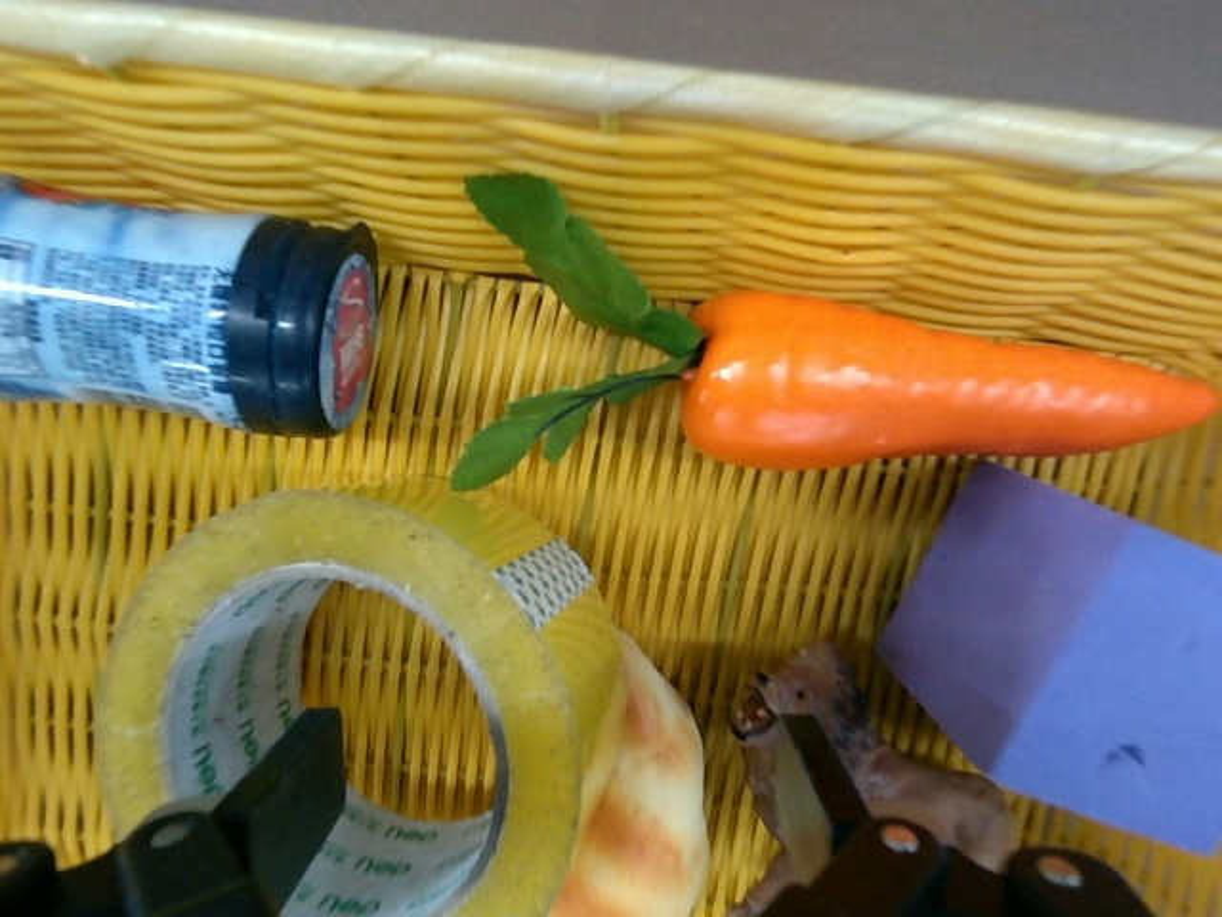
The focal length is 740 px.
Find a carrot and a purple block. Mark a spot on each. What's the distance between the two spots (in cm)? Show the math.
Carrot: at (795, 383), depth ~ 16.6 cm
Purple block: at (1054, 631), depth ~ 15.3 cm
Gap in the image plane ~ 7.4 cm
Depth gap = 16.6 - 15.3 = 1.3 cm
Total distance = sqrt(gap in the image plane**2 + depth gap**2) = sqrt(7.4**2 + 1.3**2) = 7.5 cm
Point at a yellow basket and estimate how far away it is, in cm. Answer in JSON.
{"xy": [999, 220], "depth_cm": 14.8}
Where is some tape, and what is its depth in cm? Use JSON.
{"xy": [201, 677], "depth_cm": 16.7}
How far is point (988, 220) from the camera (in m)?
0.149
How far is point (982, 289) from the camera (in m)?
0.172
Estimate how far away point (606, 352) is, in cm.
19.7
